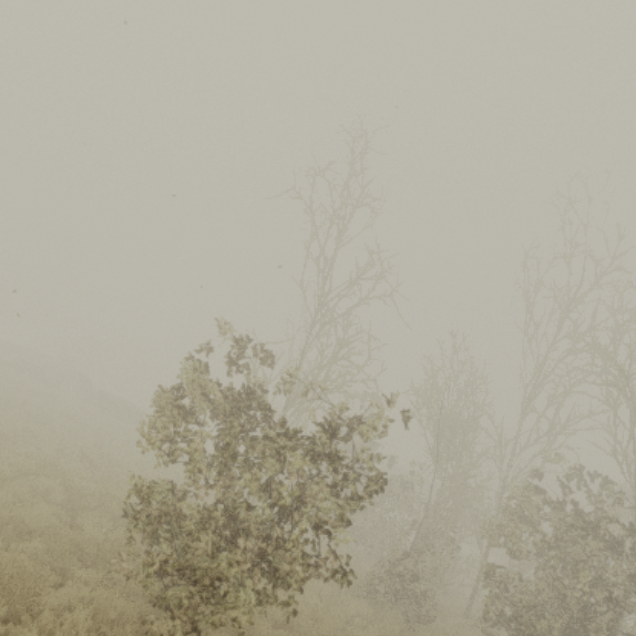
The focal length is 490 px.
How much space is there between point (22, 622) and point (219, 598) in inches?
100

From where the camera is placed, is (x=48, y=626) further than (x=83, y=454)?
No

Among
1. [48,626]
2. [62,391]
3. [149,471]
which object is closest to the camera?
[48,626]

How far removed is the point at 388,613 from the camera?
41.8ft

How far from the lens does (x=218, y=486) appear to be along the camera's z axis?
7.25m

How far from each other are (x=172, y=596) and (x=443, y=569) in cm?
1021

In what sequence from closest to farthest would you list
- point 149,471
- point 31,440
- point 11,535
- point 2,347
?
point 11,535, point 31,440, point 149,471, point 2,347

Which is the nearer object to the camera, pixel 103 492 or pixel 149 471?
pixel 103 492

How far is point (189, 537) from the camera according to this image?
7085 mm

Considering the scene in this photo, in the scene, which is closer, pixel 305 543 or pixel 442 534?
pixel 305 543

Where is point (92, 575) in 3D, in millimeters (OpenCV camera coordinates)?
(-3779, 4347, 7614)

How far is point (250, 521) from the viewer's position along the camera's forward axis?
22.1 ft

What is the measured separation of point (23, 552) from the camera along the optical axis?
7.60 m

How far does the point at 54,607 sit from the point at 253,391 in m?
4.18

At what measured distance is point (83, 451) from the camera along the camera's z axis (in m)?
16.0

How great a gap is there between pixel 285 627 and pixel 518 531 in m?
6.09

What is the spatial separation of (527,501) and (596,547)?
2.50 meters

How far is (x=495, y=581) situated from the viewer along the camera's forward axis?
11847 mm

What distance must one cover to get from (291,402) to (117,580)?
326 inches

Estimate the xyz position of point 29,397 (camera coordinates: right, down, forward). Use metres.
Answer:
(-14.71, 4.18, 23.73)

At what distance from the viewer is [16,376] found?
28.4 metres

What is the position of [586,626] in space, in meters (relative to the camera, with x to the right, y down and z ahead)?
(5.79, 6.75, 10.50)
